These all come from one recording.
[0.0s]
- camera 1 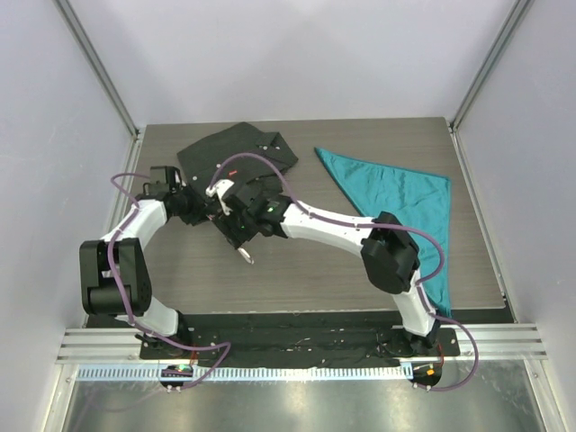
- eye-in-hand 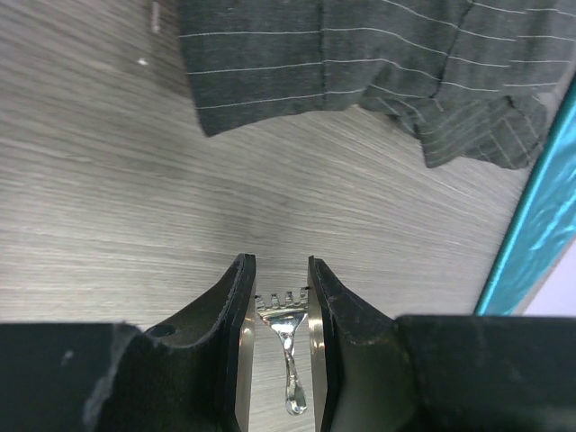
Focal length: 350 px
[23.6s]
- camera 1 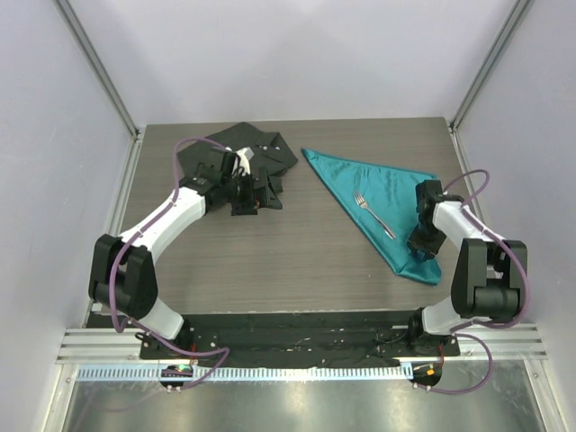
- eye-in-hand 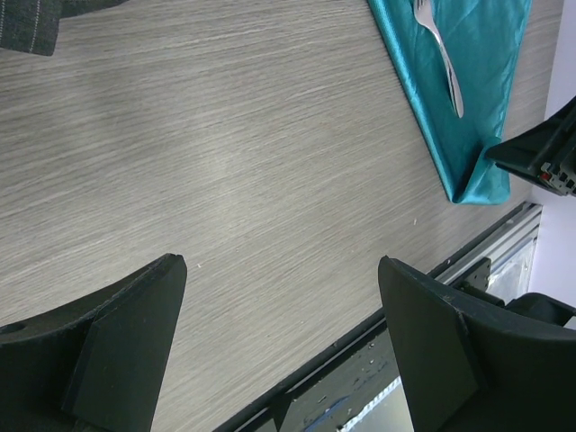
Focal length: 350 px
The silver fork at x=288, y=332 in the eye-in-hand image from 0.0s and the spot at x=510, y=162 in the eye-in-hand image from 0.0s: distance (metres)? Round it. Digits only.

0.21

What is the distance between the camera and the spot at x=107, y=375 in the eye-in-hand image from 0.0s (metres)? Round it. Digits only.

0.03

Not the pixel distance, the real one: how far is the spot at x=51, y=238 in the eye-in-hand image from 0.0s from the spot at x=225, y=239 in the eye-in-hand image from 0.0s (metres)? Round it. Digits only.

0.09

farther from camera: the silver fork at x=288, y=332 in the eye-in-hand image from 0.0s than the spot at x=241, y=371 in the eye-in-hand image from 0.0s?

yes

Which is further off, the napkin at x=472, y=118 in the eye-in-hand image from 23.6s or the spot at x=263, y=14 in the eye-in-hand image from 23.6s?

napkin at x=472, y=118 in the eye-in-hand image from 23.6s

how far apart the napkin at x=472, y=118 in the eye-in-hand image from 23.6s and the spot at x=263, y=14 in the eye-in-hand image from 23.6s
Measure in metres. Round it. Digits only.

0.32

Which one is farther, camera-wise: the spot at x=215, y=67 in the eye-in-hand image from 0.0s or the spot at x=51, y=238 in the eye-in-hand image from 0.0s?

spot at x=51, y=238 in the eye-in-hand image from 0.0s

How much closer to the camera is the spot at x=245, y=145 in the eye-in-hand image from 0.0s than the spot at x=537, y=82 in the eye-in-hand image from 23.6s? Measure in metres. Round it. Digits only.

0.35

